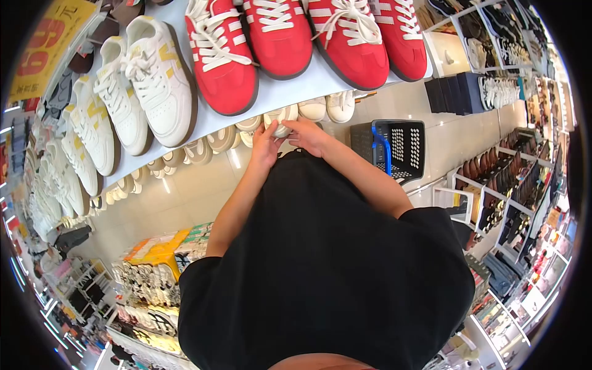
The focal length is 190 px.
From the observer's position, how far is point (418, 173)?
104.9 centimetres

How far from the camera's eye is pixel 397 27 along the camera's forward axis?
0.592 feet

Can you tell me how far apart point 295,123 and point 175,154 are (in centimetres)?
40.5

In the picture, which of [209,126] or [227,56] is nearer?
[227,56]

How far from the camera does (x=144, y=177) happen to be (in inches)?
23.18

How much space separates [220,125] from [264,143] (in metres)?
0.233

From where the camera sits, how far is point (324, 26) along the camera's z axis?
183 mm

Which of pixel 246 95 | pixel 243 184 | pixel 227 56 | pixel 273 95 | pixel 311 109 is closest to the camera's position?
pixel 227 56

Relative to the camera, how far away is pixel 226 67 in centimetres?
20.0

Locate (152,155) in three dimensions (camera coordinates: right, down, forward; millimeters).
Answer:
(-245, -33, 271)

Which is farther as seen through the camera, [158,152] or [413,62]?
[158,152]

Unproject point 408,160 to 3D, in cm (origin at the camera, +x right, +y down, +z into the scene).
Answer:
(83.1, -9.5, 116.9)

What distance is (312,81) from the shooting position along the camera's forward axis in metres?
0.257

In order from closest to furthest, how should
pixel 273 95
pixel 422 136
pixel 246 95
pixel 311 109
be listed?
1. pixel 246 95
2. pixel 273 95
3. pixel 311 109
4. pixel 422 136

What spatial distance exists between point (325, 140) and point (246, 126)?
0.247m

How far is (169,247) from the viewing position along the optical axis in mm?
1325

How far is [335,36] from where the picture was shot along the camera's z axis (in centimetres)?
20.1

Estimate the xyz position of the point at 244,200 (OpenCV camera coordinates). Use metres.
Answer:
(-0.115, 0.065, 0.466)

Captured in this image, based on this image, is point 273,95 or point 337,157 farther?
point 337,157

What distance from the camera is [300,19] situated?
0.639 feet

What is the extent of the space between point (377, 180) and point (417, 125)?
94.4 cm

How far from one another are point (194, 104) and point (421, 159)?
1.265m

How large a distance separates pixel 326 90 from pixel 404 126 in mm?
1174
